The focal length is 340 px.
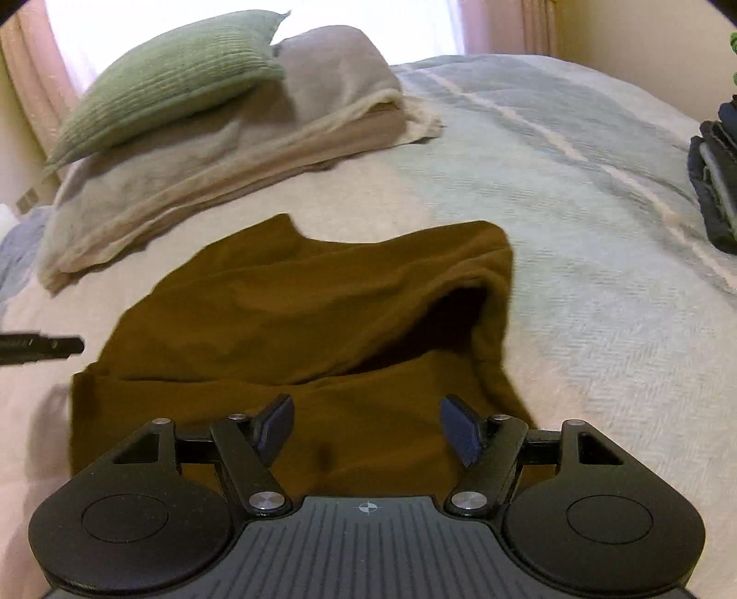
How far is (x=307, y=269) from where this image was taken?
24.7cm

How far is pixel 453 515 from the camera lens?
5.5 cm

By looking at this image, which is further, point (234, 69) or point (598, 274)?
point (234, 69)

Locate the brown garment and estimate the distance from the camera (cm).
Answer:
(300,314), 21.9 cm

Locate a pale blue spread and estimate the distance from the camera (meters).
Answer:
(599, 230), 0.289 meters

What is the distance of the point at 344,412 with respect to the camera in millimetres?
175

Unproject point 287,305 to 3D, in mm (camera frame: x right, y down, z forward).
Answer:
(-51, -8, 228)

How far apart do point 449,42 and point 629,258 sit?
160.0cm

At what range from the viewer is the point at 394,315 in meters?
0.202

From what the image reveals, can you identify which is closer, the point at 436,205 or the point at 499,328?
the point at 499,328

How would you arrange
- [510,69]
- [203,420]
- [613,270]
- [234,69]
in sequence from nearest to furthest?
[203,420] → [613,270] → [234,69] → [510,69]

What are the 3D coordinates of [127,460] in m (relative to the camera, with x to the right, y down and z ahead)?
(-0.059, 0.036, 0.067)

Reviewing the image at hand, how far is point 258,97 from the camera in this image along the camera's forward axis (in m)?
0.404

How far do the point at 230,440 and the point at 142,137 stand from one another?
1.797 feet

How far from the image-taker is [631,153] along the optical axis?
0.399 meters

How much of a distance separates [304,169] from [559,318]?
1.265 ft

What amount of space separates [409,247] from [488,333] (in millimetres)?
104

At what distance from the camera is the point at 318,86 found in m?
0.416

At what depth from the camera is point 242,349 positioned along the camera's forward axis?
0.702ft

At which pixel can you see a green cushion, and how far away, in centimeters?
(170, 78), 34.6 centimeters
